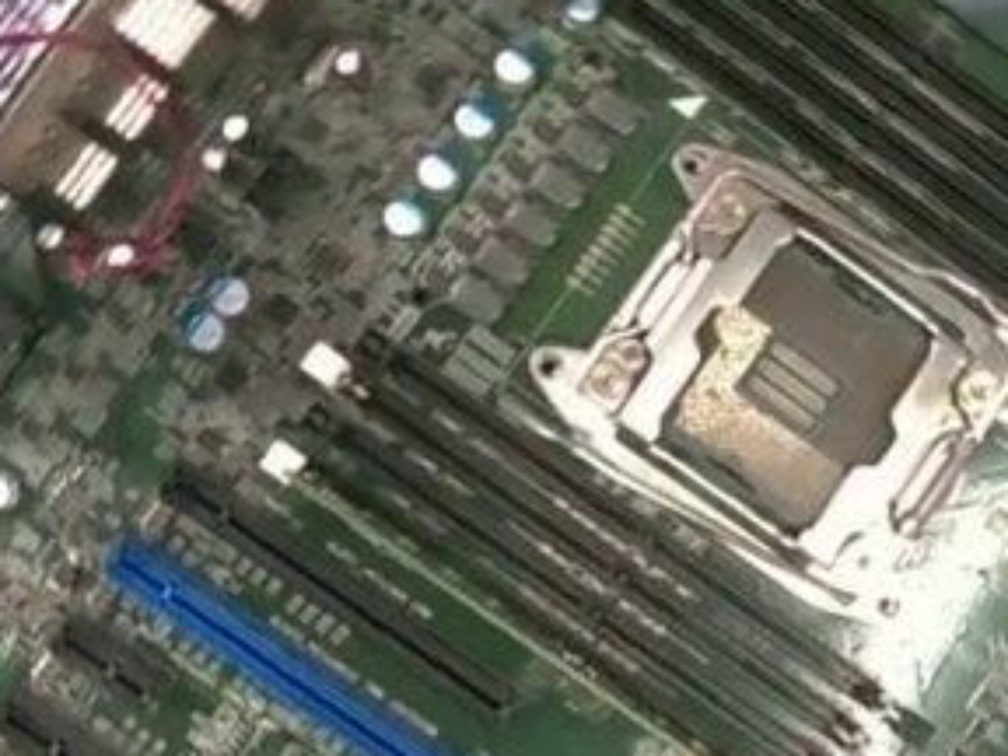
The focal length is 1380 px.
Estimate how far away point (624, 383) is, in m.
0.307
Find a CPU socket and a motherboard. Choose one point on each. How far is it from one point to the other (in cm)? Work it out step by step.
CPU socket: pixel (789, 383), depth ≈ 31.2 cm
Motherboard: pixel (656, 397), depth ≈ 30.6 cm
Offset in the image plane ≈ 3.0 cm
Depth offset = 31.2 - 30.6 = 0.6 cm
Distance = sqrt(offset in the image plane^2 + depth offset^2) = sqrt(3.0^2 + 0.6^2) = 3.1 cm
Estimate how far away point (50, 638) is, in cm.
30.3
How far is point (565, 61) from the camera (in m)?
0.312
